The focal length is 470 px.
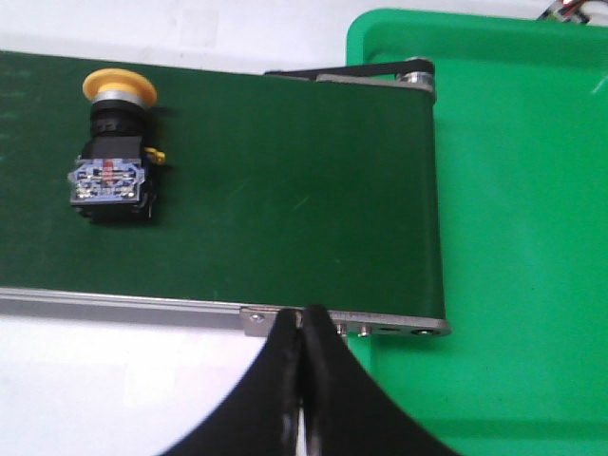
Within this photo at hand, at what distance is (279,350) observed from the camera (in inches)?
3.52

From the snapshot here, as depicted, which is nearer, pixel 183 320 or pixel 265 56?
pixel 183 320

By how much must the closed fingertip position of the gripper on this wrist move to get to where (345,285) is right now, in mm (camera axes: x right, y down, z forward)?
(21, 5, 138)

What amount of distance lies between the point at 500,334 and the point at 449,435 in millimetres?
79

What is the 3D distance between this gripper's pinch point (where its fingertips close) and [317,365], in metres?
0.03

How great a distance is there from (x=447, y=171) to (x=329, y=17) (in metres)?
0.18

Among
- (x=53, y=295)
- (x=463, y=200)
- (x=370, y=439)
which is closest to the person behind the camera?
(x=370, y=439)

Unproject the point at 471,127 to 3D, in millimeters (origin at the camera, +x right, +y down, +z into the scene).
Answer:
(141, -74, 388)

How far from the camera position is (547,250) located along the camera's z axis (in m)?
0.34

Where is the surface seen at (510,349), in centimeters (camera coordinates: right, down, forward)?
(13.9, 8.7, 31.2)

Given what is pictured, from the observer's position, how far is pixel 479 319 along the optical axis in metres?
0.32

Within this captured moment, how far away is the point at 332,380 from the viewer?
79 millimetres

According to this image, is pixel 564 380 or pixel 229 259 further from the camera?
pixel 564 380

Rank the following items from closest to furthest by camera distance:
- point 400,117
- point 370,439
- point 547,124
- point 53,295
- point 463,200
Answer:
point 370,439 < point 53,295 < point 400,117 < point 463,200 < point 547,124

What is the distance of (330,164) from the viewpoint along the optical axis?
28.3 centimetres

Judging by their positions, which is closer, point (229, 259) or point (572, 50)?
point (229, 259)

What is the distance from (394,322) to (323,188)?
8.6cm

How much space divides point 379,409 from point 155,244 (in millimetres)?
205

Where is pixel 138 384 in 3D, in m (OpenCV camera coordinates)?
(-0.099, 0.102, 0.287)

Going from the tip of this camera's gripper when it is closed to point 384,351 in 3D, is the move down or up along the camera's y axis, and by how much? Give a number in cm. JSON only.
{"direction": "down", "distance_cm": 5.6}

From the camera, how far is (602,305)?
33.0 centimetres

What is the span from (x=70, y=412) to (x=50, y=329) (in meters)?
0.05

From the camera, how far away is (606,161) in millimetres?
385

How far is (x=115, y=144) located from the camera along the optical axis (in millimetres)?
250

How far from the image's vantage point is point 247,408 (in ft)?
0.23

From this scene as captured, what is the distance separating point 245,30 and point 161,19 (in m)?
0.07

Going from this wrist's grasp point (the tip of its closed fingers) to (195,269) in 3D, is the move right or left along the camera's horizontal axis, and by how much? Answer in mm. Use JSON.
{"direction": "left", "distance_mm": 60}
